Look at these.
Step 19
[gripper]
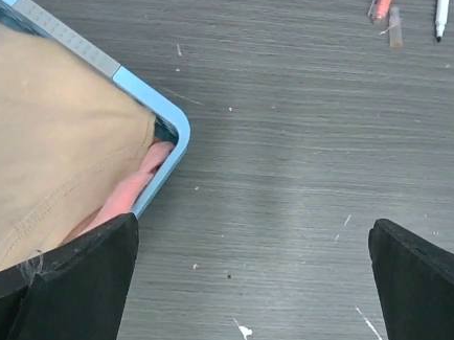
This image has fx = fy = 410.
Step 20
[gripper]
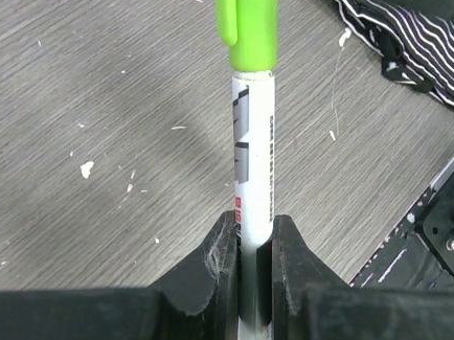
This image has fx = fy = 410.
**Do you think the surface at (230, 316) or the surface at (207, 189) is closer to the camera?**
That would be the surface at (230, 316).

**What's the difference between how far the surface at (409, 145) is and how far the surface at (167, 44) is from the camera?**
It's 6.6 cm deeper.

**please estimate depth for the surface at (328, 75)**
It's 32.9 cm away.

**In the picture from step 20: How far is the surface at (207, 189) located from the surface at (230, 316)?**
18.9 cm

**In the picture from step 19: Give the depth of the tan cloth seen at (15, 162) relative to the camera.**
Its depth is about 28.1 cm.

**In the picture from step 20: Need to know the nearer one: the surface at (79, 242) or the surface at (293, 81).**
It's the surface at (79, 242).

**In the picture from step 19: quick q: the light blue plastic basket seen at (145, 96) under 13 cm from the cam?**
No

